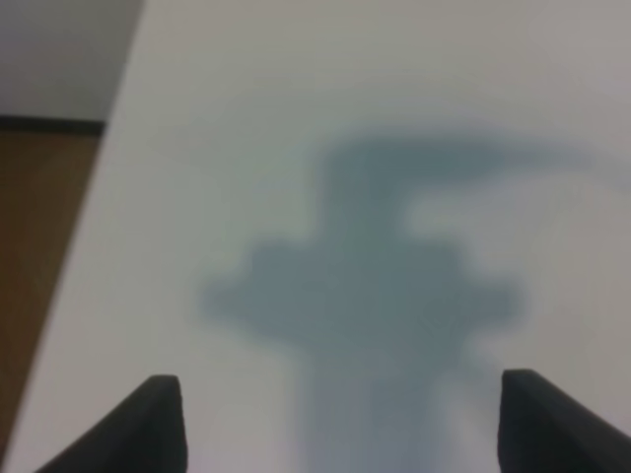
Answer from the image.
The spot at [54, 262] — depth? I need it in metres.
about 1.396 m
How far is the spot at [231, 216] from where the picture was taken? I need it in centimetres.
about 35.9 cm
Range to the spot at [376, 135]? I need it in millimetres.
about 367 mm
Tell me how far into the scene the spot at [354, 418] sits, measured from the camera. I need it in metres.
about 0.312 m
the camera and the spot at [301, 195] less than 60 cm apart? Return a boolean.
true
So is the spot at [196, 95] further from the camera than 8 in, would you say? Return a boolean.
true
